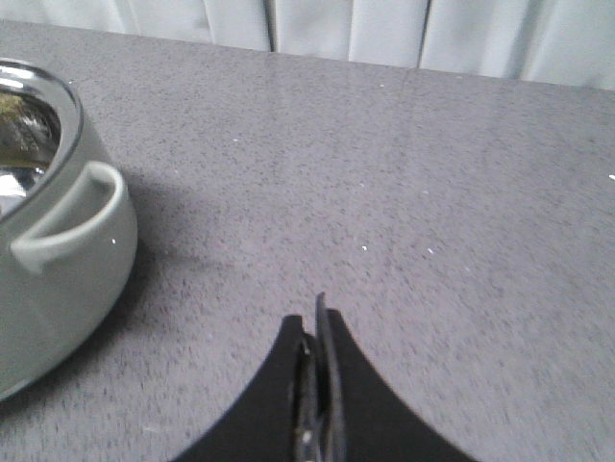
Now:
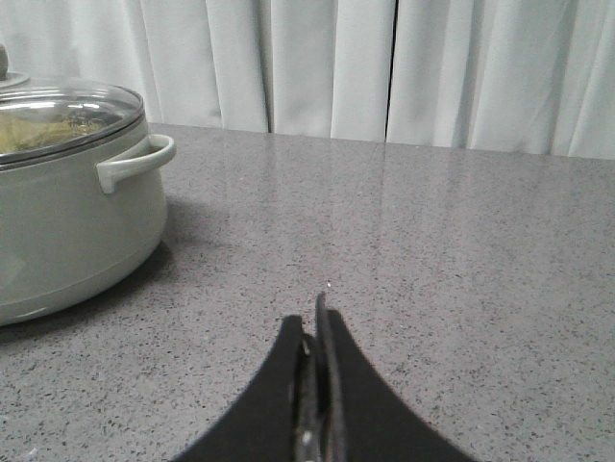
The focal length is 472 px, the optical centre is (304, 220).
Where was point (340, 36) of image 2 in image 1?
out of view
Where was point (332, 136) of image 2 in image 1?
[351, 58]
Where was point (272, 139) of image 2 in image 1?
[274, 63]
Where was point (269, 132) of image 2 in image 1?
[271, 50]
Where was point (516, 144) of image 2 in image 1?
[588, 78]
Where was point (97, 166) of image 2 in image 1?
[13, 247]
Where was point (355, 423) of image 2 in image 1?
on the gripper
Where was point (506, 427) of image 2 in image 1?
out of view
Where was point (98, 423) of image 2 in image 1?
out of view
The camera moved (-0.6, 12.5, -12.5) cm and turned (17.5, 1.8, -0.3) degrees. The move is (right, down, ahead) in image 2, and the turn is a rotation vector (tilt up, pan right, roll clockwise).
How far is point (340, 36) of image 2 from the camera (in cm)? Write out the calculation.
Match in image 1: out of view, so can't triangulate
Depth by eye ~ 70.6 cm
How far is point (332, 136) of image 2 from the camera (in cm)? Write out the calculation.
Match in image 1: (351, 58)
Lens distortion: small
Corrected for the turn = (351, 58) rotated by (-17.5, -1.8, 0.3) degrees = (334, 209)
Shift in y = 209 - 136 = 73 px
Pixels from centre = 209 - 220 = -11 px
Depth = (focal length * move down - pixels from centre * move ahead) / shift = (472 * 12.5 - (-11) * (-12.5)) / 73 = (5900 - 137.5) / 73 = 5762.5 / 73 = 78.9 cm
